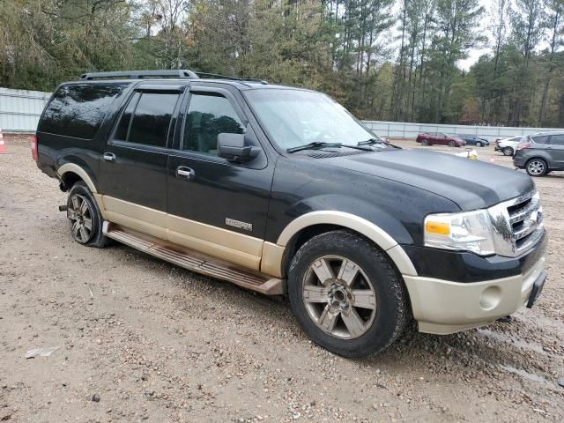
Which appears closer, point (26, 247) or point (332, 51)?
point (26, 247)

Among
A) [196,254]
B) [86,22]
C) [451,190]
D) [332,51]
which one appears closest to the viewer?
[451,190]

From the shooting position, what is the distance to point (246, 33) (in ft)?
107

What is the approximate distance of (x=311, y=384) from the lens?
115 inches

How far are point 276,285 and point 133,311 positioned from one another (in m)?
1.25

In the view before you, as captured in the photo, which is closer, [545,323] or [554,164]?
[545,323]

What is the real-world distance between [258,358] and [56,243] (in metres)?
3.49

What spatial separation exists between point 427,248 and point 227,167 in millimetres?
1721

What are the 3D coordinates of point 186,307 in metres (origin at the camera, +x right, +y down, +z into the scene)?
(-0.82, 0.82, 3.93)

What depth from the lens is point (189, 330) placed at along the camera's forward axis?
139 inches

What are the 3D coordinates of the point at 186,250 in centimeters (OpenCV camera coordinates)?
(-89, 37, 429)

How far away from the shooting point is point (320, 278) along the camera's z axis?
322 centimetres

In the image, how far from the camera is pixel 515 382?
9.94ft

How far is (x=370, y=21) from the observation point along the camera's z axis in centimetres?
5669

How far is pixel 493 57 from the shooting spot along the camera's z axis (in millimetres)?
64750

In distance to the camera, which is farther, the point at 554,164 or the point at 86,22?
the point at 86,22

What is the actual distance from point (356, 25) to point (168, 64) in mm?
33254

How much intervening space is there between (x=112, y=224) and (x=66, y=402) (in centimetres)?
268

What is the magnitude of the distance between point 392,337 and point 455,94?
71.5 m

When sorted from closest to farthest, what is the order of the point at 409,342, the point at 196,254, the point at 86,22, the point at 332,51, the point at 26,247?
the point at 409,342 → the point at 196,254 → the point at 26,247 → the point at 86,22 → the point at 332,51

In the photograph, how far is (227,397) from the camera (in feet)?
9.04

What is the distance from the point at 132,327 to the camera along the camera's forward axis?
355cm

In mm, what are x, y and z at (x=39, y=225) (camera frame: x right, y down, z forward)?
(-3339, 188, 6320)
